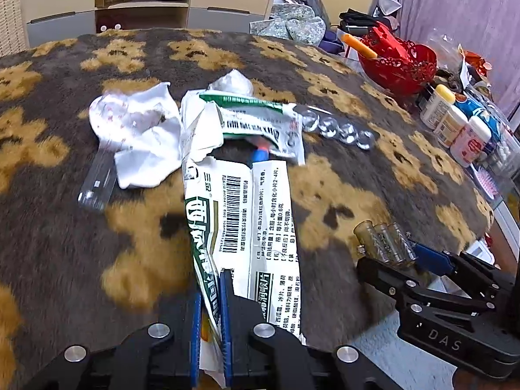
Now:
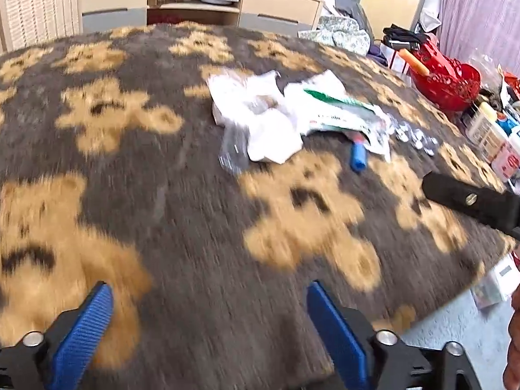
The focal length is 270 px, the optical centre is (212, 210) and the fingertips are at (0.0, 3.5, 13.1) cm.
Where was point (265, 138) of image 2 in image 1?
[134, 163]
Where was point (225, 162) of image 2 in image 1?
[83, 199]
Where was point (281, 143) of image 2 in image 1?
[154, 166]
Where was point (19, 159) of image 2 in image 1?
out of view
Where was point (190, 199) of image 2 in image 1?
[60, 238]
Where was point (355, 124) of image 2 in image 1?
[258, 128]
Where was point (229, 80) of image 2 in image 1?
[112, 100]
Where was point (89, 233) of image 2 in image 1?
out of view
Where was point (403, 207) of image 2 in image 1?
[310, 222]
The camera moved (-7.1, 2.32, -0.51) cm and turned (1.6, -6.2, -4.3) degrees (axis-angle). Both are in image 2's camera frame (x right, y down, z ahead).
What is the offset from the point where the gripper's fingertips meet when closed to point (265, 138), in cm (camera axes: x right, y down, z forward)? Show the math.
Same point in image 1: (134, 163)
Lens distortion: small
With the camera's turn undone = (134, 163) rotated by (-1.6, 6.2, 4.3) degrees = (168, 167)
Parallax in x = 168 - 265 = -97 px
Pixels from centre = 168 - 212 = -44 px
Depth = (focal length · move right - pixels from centre · move ahead) / parallax = (270 · (-7.1) - (-44) · (-0.51)) / (-97) = (-1917 - 22.44) / (-97) = -1939.44 / (-97) = 20.0 cm
Right of the camera ≈ 4.1 cm
Down from the camera ≈ -5.6 cm
From the fingertips = (right, down, depth) - fingertips = (4.1, -5.6, 20.0) - (0.0, 3.5, 13.1) = (4.1, -9.1, 6.9) cm
Between the fingers? no
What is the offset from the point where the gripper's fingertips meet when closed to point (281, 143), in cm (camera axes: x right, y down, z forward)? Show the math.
Same point in image 1: (154, 166)
Lens distortion: small
With the camera's turn undone = (154, 166) rotated by (-1.6, 6.2, 4.3) degrees = (187, 171)
Parallax in x = 187 - 281 = -94 px
Pixels from centre = 187 - 212 = -25 px
Depth = (focal length · move right - pixels from centre · move ahead) / parallax = (270 · (-7.1) - (-25) · (-0.51)) / (-94) = (-1917 - 12.75) / (-94) = -1929.75 / (-94) = 20.5 cm
Right of the camera ≈ 5.5 cm
Down from the camera ≈ -5.3 cm
From the fingertips = (right, down, depth) - fingertips = (5.5, -5.3, 20.5) - (0.0, 3.5, 13.1) = (5.5, -8.8, 7.4) cm
Between the fingers? no
